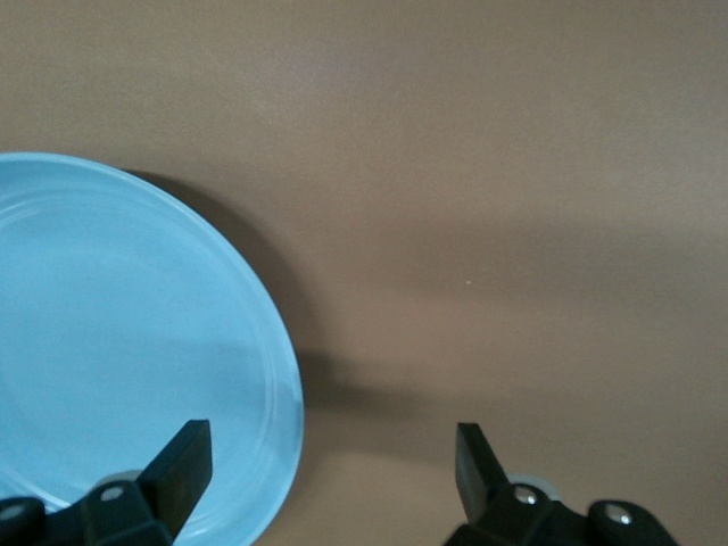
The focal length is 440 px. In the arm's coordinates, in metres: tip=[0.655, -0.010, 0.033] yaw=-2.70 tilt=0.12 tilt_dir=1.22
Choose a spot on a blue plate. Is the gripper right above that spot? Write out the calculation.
Blue plate: at (140, 329)
Going straight down, the gripper lands at: (348, 392)
Error right in the image ≈ -0.092 m
Error up in the image ≈ 0.030 m
Image right, in the arm's axes = (cos(yaw), sin(yaw)) = (cos(-2.70), sin(-2.70)) = (-0.904, -0.427)
Image up, in the arm's axes = (-sin(yaw), cos(yaw)) = (0.427, -0.904)
Move = error right × image right + error up × image up = -0.092 × (-0.904, -0.427) + 0.030 × (0.427, -0.904) = (0.096, 0.012) m
Goal = tip + move = (0.655, -0.010) + (0.096, 0.012) = (0.751, 0.002) m
Distance to move = √(0.096² + 0.012²) = 0.097 m
Lined up (within 0.02 m)? 0.097 ≥ 0.02, so no
